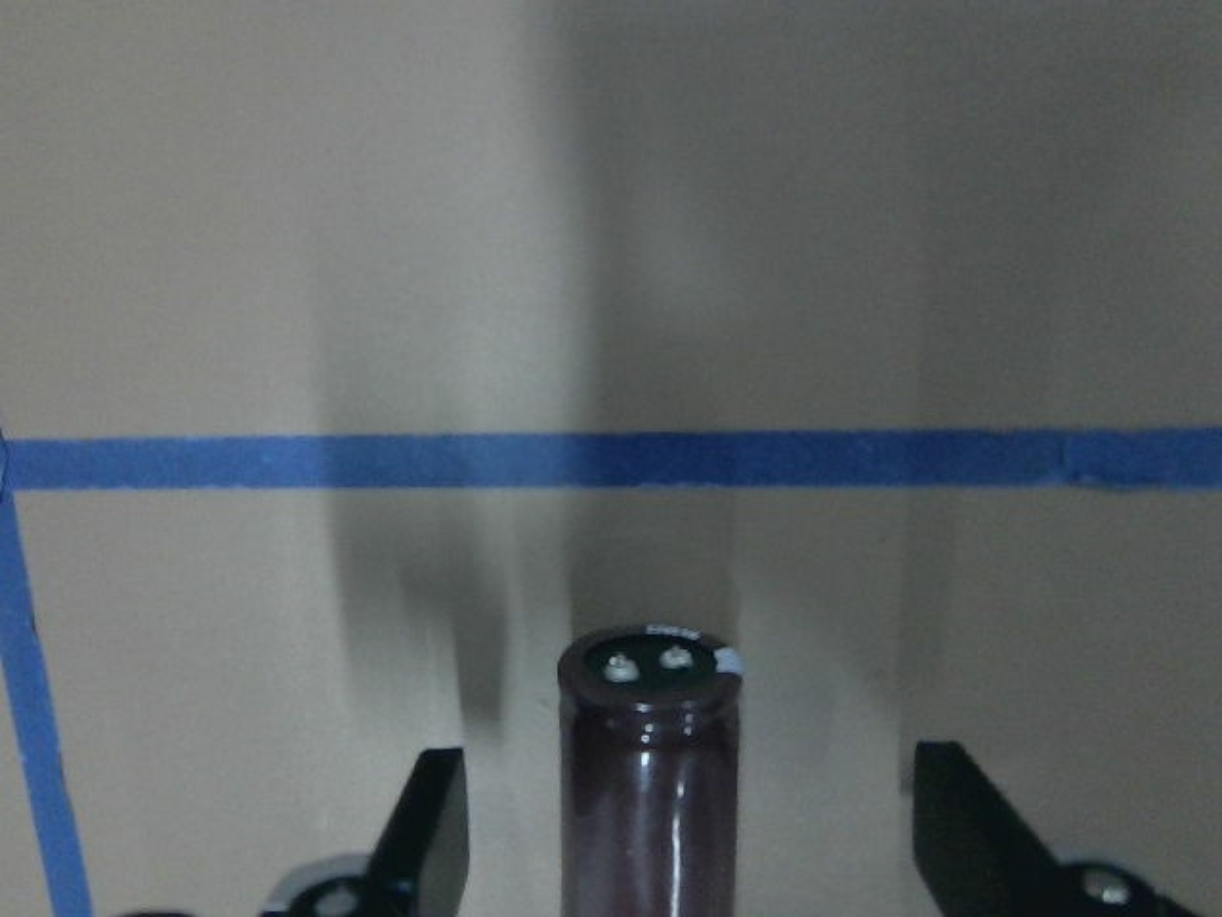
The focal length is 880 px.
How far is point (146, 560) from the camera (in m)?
0.18
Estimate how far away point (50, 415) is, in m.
0.17
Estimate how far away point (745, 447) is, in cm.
16.0
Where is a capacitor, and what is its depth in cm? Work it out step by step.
Pixel: (646, 692)
Endpoints: (562, 770), (736, 770)
Size in pixels = 736 - 562 = 174 px
Real size ≈ 3.0 cm
Depth = focal length * real size / size in pixels = 880 * 3.0 / 174 = 15.2 cm
